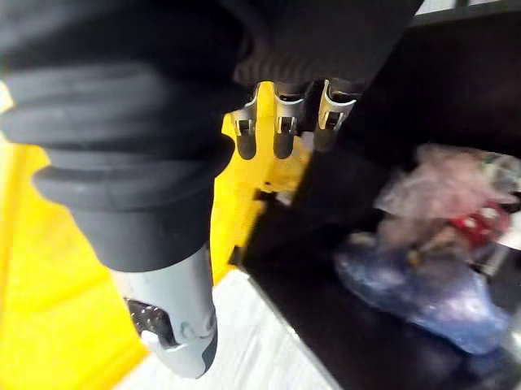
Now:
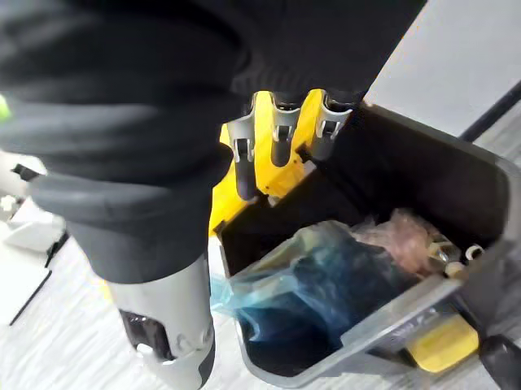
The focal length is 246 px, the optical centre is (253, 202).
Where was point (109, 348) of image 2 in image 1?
out of view
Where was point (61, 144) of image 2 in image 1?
on the gripper
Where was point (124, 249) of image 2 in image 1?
on the gripper
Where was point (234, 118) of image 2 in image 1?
on the gripper
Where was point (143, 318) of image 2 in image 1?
on the gripper
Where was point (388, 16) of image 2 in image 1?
on the gripper
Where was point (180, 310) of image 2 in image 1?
on the gripper
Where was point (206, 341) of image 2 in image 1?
on the gripper
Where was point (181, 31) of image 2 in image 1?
on the gripper
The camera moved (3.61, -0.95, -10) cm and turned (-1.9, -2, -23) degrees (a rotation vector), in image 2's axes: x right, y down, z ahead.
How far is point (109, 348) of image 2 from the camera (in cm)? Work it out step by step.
Same point in image 1: out of view, so can't triangulate
Estimated depth: about 127.3 cm
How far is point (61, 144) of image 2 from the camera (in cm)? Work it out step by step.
Same point in image 1: it moves with the camera, so can't triangulate
Estimated depth: about 4.4 cm
